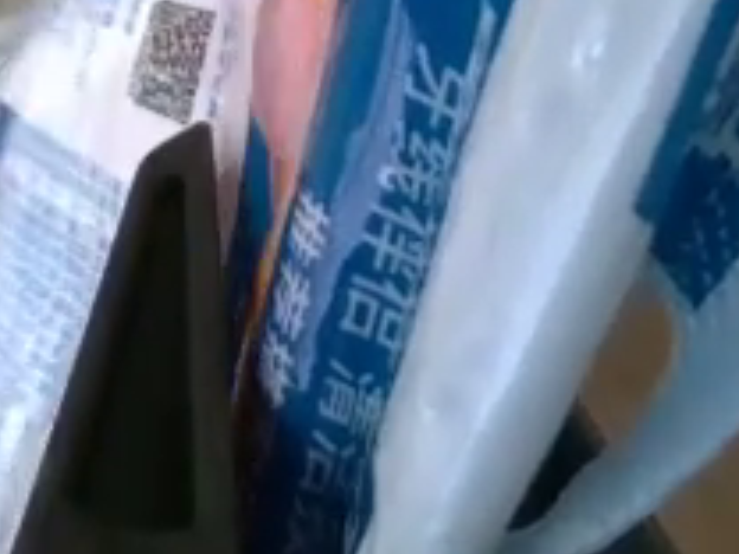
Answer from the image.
Seen from the camera, pixel column 207, row 12 lies further off than pixel column 325, row 97 by about 38 mm.
Seen from the camera, pixel column 261, row 381 lies further off than pixel column 577, row 168 by about 22 mm.
Seen from the camera, pixel column 680, row 449 lies at a depth of 76 mm.
The photo places pixel column 335, row 520 at a depth of 78 mm.
Between pixel column 577, row 225 and pixel column 325, row 97, the distance is 26 mm.
